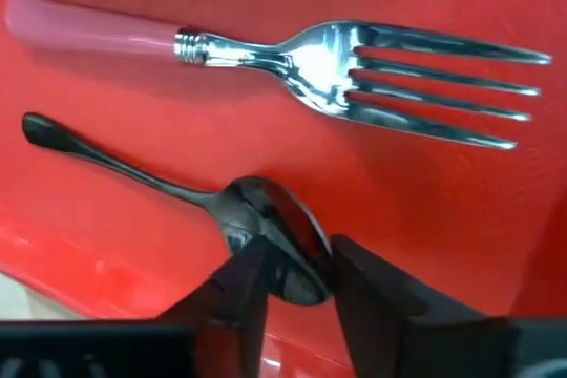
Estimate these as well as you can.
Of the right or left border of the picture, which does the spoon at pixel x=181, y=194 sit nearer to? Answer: left
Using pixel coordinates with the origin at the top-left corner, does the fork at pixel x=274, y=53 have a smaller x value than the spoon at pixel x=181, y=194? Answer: no
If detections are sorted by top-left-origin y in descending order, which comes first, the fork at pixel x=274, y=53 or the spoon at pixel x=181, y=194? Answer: the spoon
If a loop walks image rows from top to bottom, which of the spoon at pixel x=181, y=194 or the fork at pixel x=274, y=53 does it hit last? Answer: the spoon
